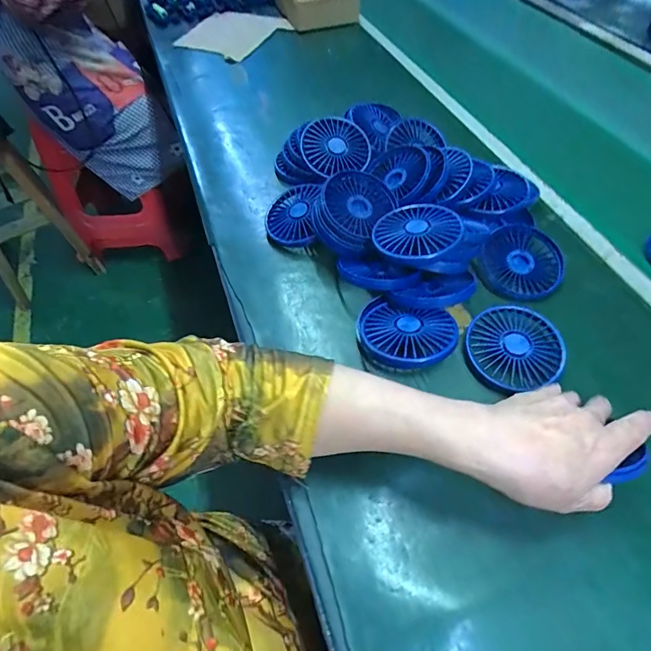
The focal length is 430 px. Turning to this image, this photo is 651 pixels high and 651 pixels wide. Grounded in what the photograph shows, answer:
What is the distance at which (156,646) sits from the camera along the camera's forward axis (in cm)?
20.2

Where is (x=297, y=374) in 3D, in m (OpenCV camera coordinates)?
(-0.020, 0.036, 0.309)

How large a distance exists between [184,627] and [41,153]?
1.168 m

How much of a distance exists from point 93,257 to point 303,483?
117.5 cm

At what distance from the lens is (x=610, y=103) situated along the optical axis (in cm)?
112.1

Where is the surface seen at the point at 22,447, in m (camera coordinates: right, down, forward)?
(-0.129, 0.052, 0.181)

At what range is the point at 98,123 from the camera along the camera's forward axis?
3.071ft

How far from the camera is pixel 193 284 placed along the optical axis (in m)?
1.452

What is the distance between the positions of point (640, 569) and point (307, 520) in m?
0.236

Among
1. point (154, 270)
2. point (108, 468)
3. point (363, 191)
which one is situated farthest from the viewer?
point (154, 270)

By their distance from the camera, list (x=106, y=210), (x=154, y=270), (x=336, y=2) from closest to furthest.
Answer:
1. (x=336, y=2)
2. (x=106, y=210)
3. (x=154, y=270)

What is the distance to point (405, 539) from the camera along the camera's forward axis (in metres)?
0.317

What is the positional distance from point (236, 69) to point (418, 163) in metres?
0.416

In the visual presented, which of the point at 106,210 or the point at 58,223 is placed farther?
the point at 106,210

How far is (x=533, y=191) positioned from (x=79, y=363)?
0.504 m

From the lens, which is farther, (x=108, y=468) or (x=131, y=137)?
(x=131, y=137)

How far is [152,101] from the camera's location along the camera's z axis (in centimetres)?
97.5

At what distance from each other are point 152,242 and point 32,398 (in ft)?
3.876

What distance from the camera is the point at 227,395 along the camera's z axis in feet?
1.012

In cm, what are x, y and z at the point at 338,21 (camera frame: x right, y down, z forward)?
(2.6, -61.0, 85.7)

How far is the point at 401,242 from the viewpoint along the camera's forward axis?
414mm

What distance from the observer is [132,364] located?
0.261m
